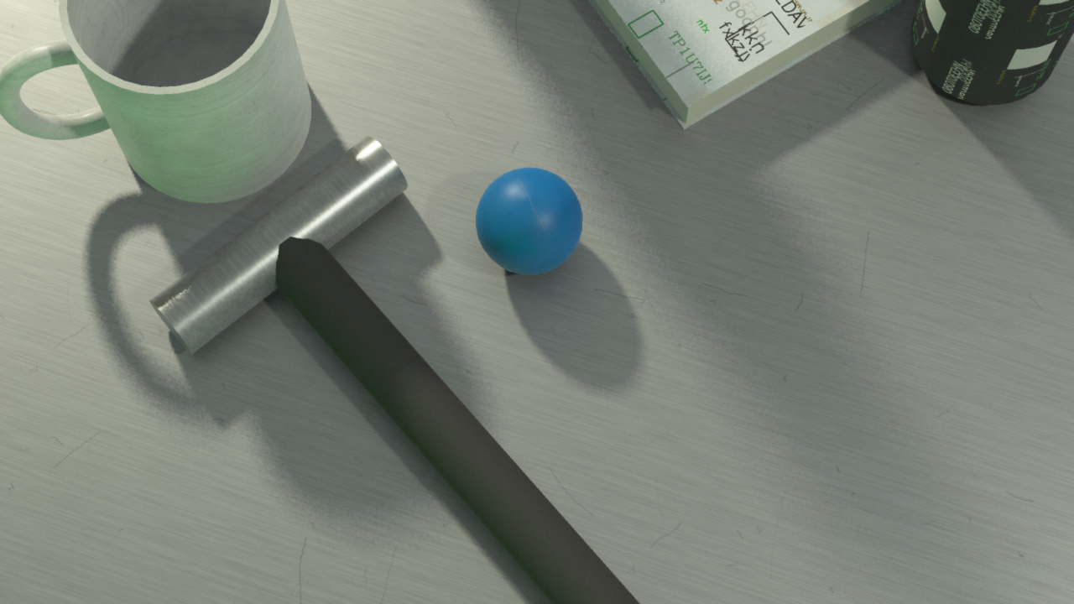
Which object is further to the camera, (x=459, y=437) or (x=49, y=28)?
(x=49, y=28)

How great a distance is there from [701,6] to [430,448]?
8.66 inches

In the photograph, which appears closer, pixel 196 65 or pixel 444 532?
pixel 444 532

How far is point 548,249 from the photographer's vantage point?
720mm

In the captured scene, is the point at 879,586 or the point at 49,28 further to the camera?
the point at 49,28

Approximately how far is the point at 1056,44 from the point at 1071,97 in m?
0.053

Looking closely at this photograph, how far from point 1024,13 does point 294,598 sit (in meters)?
0.355

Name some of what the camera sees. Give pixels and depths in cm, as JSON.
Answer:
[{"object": "mug", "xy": [185, 124], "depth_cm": 69.5}]

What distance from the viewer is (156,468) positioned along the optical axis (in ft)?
2.373

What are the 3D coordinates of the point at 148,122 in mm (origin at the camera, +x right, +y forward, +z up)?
(-147, 696, 68)

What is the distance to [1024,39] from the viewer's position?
718 millimetres

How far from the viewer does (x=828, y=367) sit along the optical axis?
737 mm

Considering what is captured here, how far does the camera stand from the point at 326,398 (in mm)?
733

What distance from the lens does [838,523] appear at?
0.714m

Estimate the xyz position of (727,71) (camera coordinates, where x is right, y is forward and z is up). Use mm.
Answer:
(78, 760, 95)

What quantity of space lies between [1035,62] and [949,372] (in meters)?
0.129

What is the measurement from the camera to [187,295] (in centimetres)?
72.1

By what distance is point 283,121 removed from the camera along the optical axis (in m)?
0.736
